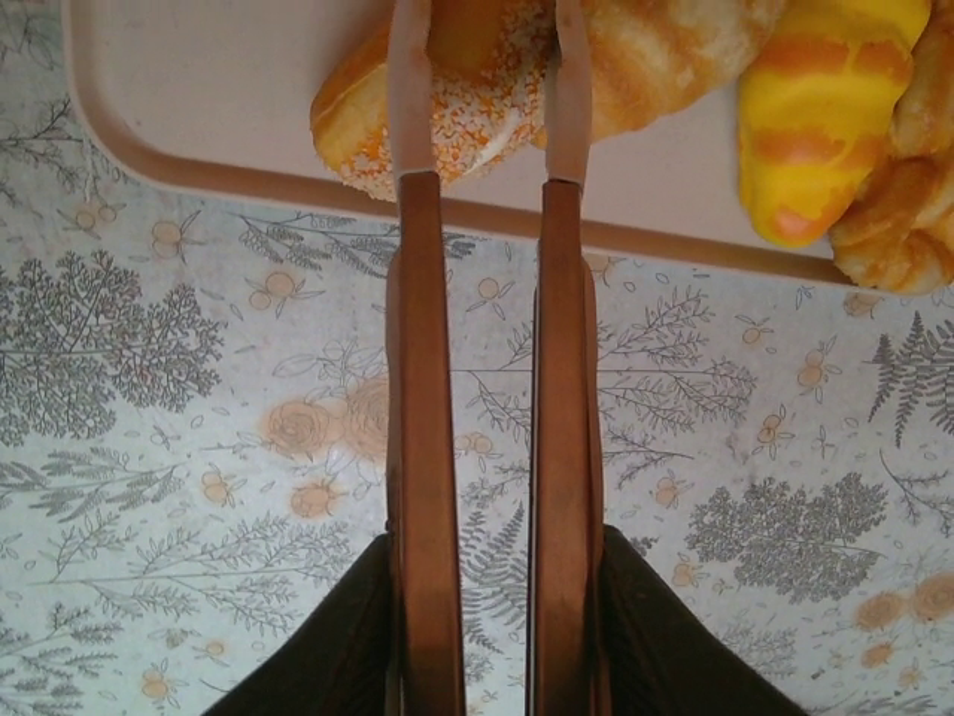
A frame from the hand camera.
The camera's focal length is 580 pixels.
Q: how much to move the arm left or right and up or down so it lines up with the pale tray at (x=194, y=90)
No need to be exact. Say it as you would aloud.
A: One hundred eight millimetres left, then sixty-six millimetres up
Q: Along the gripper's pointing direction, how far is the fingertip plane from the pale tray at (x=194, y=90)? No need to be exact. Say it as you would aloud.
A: One hundred sixty-four millimetres
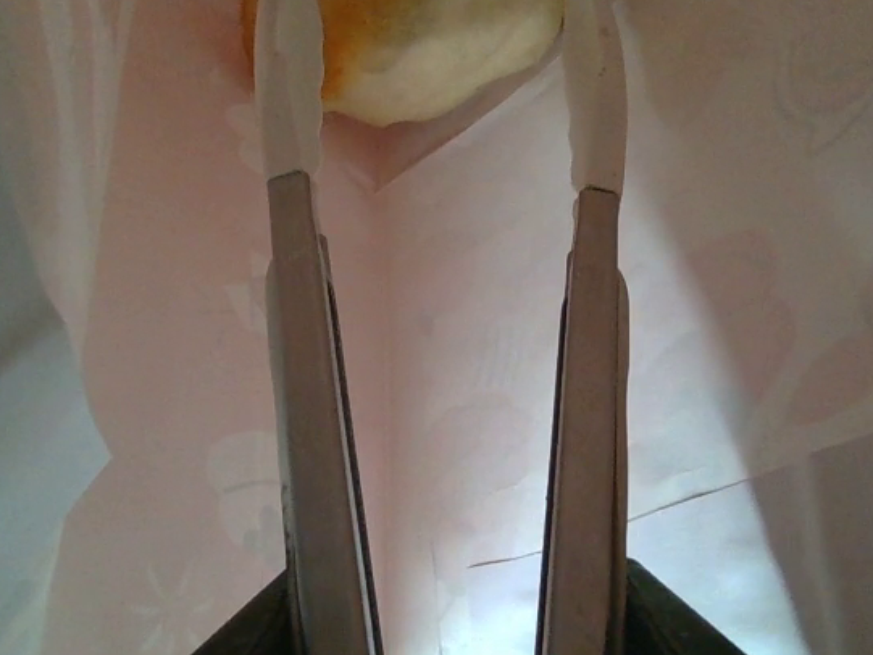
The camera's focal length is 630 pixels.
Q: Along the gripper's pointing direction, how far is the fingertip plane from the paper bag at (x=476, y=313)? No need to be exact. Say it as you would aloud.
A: One hundred eighty-one millimetres
